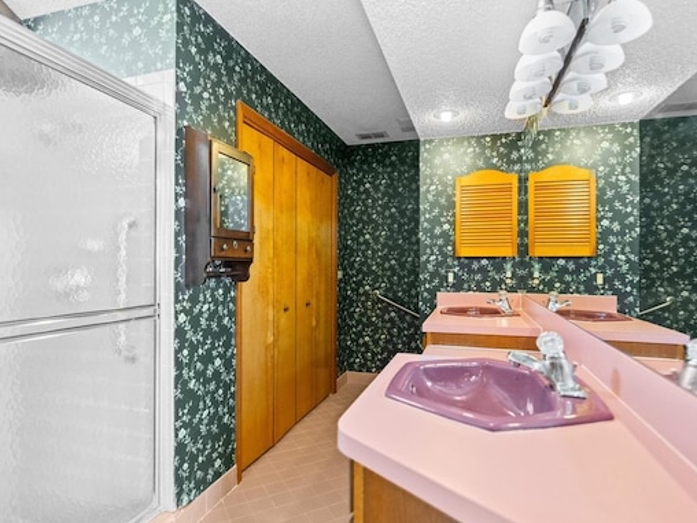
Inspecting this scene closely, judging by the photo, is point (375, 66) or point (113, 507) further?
point (375, 66)

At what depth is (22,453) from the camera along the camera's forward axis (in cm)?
122

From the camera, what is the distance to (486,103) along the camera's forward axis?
220 cm

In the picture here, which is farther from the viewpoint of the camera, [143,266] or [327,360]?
[327,360]

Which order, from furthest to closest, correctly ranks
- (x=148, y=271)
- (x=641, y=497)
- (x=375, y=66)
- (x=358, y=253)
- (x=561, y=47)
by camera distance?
(x=358, y=253), (x=375, y=66), (x=148, y=271), (x=561, y=47), (x=641, y=497)

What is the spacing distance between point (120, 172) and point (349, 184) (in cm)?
274

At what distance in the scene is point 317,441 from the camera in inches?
108

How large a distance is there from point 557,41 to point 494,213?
1205 mm

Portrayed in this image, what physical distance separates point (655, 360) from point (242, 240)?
177 centimetres

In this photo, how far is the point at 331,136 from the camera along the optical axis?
12.0ft

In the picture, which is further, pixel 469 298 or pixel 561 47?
pixel 469 298

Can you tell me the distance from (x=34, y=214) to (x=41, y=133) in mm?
285

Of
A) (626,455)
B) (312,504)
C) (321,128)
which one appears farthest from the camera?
(321,128)

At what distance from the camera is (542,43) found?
4.59ft

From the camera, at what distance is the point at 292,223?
2.93 meters

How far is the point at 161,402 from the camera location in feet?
5.63

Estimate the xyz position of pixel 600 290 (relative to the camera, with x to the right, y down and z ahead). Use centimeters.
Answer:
(97, 11, 144)

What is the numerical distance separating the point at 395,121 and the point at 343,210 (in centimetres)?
112

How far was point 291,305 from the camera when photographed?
2.90 m

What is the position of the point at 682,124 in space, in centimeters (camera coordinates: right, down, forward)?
(79, -32, 88)

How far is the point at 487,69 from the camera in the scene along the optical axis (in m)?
1.94

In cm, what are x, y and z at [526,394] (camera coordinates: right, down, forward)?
(56, 42, 118)

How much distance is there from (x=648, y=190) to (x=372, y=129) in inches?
109
